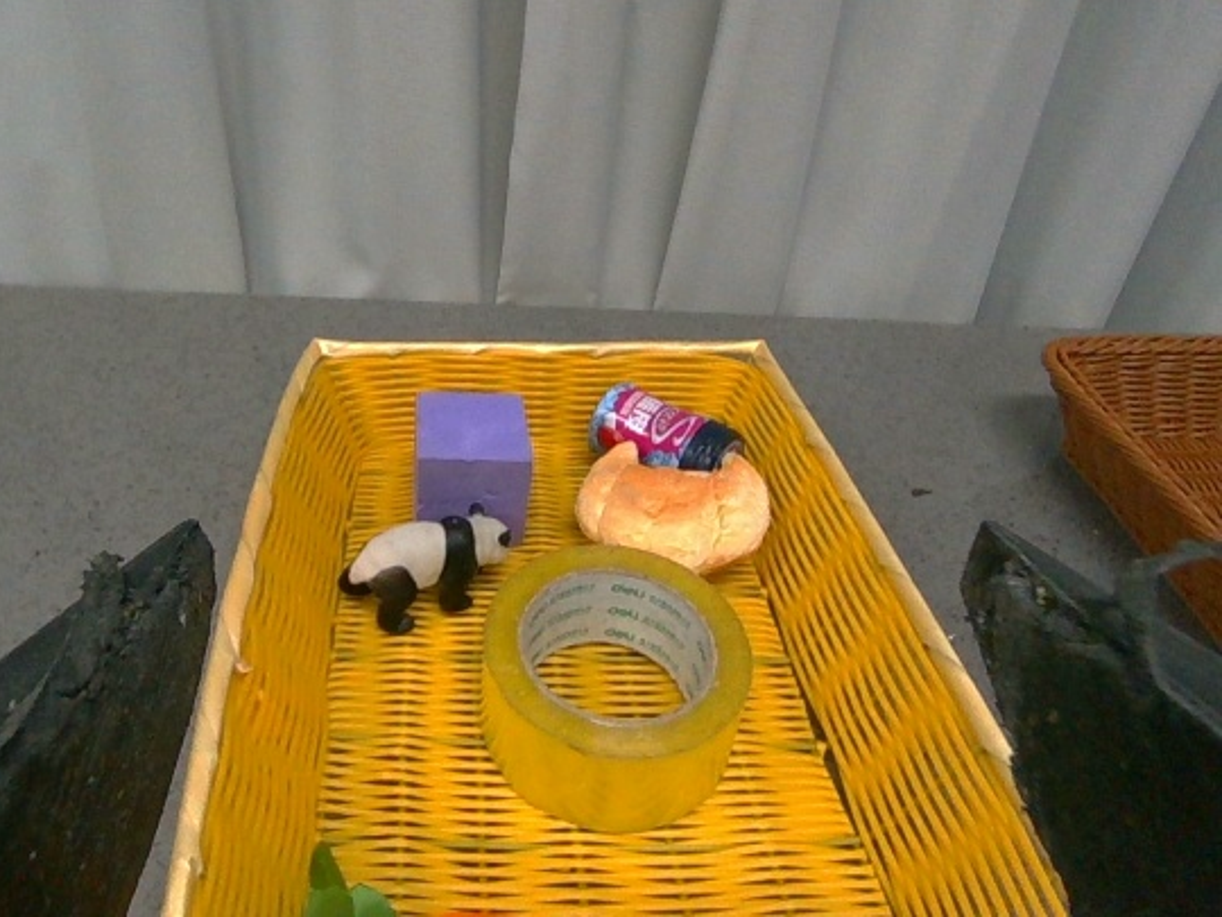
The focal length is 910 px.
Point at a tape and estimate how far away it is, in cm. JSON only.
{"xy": [612, 759], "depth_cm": 33.3}
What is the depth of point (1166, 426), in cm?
59.7
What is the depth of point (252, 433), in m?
0.574
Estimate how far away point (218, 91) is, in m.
0.634
